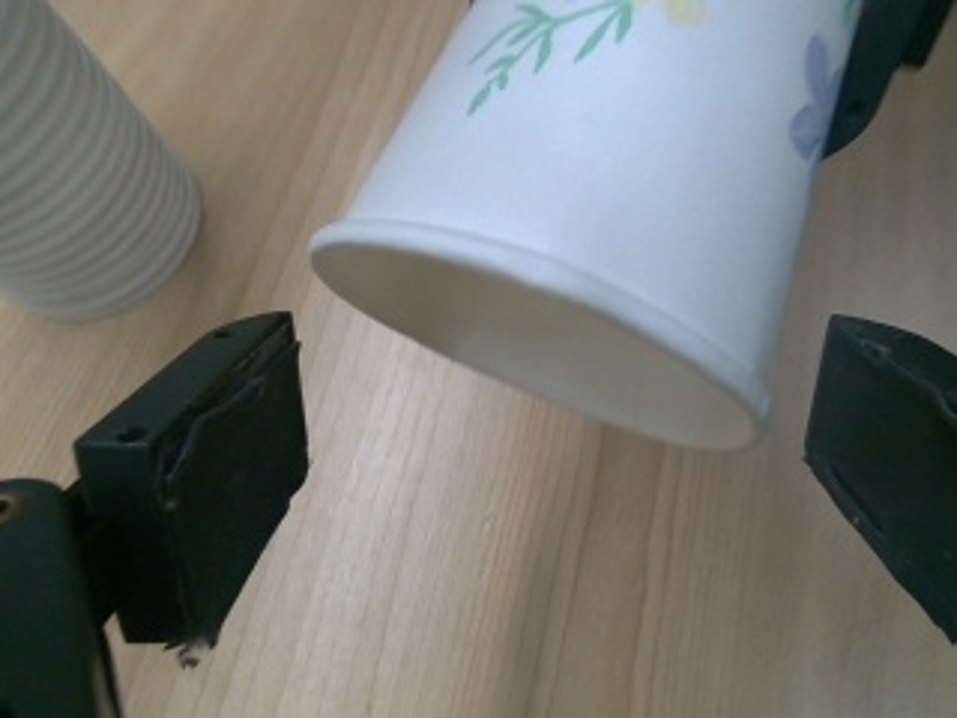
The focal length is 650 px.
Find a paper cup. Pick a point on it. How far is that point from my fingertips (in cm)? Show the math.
Where the fingertips would meet: pixel (546, 331), depth ≈ 10.8 cm
Paper cup: pixel (563, 237), depth ≈ 7.9 cm
Ahead = object depth − fingertip depth = 7.9 − 10.8 = -2.9 cm
Right of the fingertips ≈ 0.1 cm
Down from the fingertips ≈ -1.0 cm
Distance = √(ahead² + right² + down²) = √((-2.9)² + 0.1² + (-1.0)²) = 3.1 cm
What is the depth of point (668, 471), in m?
0.18
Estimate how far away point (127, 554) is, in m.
0.07
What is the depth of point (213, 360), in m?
0.08
